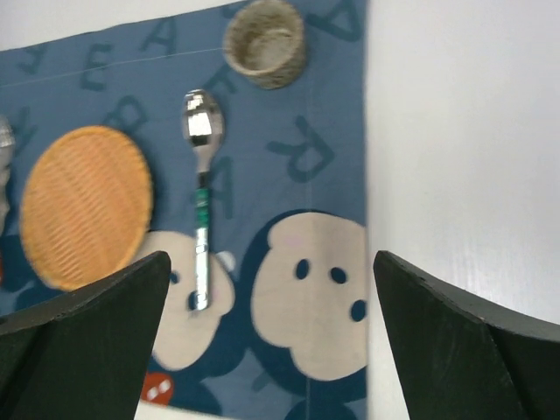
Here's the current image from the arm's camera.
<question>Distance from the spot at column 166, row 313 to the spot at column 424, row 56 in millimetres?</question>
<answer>337 millimetres</answer>
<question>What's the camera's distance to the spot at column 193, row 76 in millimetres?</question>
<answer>364 millimetres</answer>
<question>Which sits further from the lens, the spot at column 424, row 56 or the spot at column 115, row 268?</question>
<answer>the spot at column 115, row 268</answer>
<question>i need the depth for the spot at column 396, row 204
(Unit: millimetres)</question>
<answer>286 millimetres</answer>
